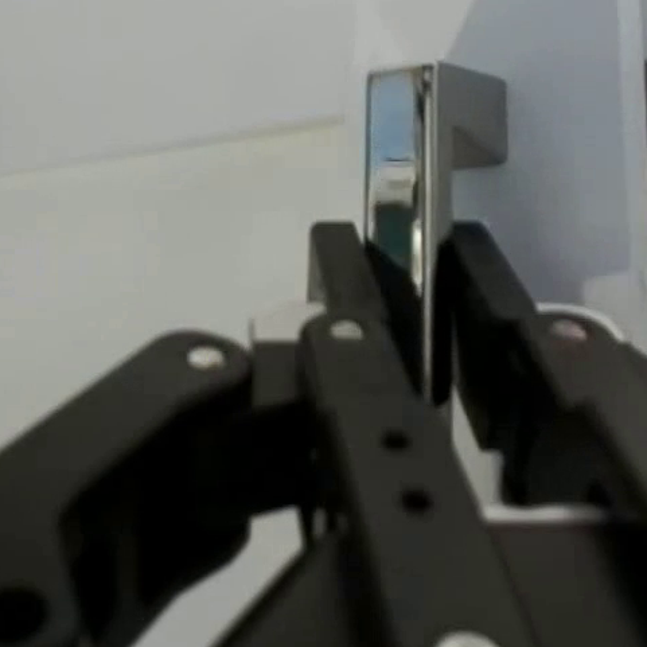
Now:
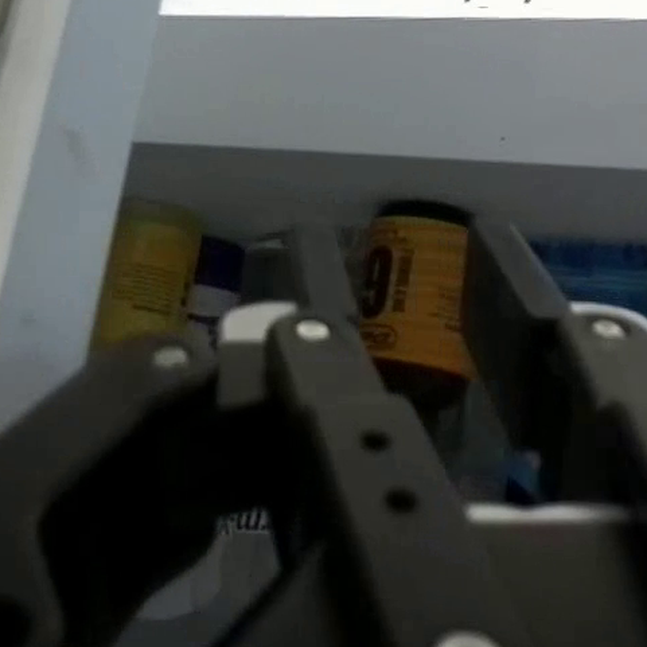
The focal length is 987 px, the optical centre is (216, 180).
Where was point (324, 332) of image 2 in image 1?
on the gripper
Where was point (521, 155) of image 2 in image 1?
out of view
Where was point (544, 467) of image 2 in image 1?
on the gripper
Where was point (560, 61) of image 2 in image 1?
out of view
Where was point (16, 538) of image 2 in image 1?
on the gripper
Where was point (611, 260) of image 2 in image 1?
out of view
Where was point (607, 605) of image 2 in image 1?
on the gripper
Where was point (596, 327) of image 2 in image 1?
on the gripper
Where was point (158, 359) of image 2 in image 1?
on the gripper
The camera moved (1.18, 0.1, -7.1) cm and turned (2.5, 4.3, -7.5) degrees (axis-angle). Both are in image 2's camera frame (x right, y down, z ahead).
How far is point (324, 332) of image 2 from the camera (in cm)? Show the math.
Match in image 1: it moves with the camera, so can't triangulate
Depth ≈ 12.7 cm
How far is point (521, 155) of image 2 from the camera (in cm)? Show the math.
Match in image 1: out of view, so can't triangulate
Depth ≈ 34.9 cm
